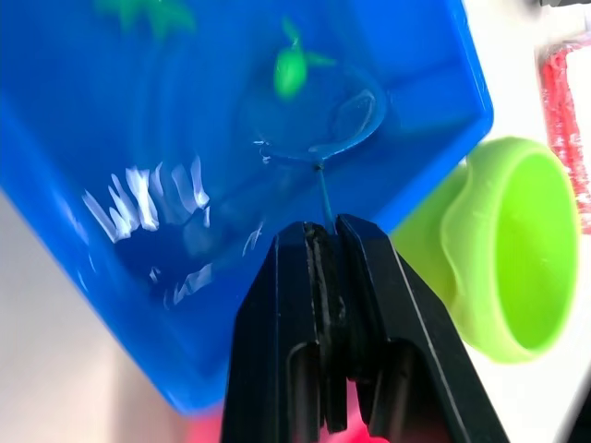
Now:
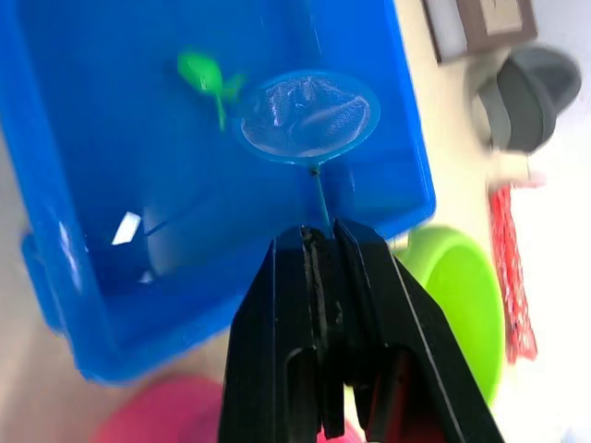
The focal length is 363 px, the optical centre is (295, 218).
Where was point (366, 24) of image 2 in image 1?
out of view
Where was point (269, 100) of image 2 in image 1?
moved
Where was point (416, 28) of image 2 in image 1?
out of view
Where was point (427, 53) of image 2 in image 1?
out of view
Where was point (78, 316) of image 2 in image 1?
moved
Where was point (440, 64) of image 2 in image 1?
out of view
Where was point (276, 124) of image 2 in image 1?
moved
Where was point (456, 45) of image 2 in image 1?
out of view
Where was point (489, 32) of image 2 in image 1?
out of view
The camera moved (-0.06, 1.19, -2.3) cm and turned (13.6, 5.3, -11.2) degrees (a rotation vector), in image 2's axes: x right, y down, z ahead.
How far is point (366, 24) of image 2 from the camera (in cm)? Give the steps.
In image 1: out of view, so can't triangulate
Depth: about 21.7 cm
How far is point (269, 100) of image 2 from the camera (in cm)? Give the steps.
In image 1: it moved, so can't triangulate
Depth: about 19.2 cm
